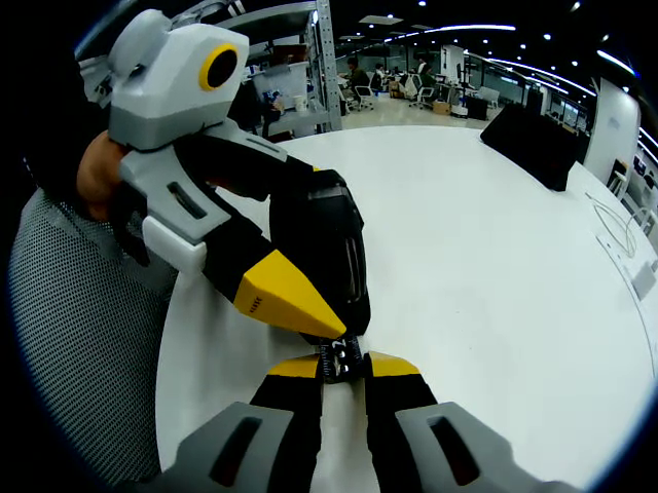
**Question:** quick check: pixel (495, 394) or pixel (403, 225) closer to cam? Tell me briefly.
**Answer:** Pixel (495, 394) is closest.

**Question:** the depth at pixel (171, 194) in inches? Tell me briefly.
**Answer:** Approximately 3.0 inches.

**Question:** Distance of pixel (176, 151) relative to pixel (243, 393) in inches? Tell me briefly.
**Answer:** The distance is about 5.9 inches.

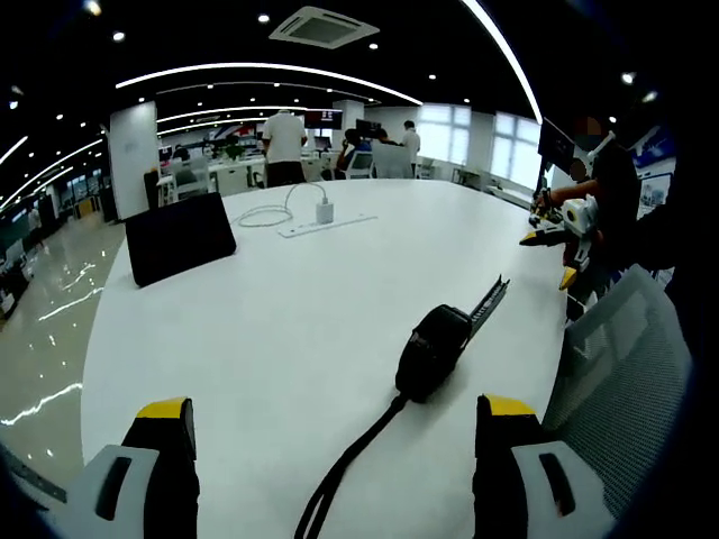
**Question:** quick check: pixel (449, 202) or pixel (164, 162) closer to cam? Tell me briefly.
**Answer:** Pixel (449, 202) is closest.

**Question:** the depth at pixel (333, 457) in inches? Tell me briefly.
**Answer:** Approximately 6.6 inches.

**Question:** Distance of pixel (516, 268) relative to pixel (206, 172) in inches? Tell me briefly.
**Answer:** The distance is about 120.8 inches.

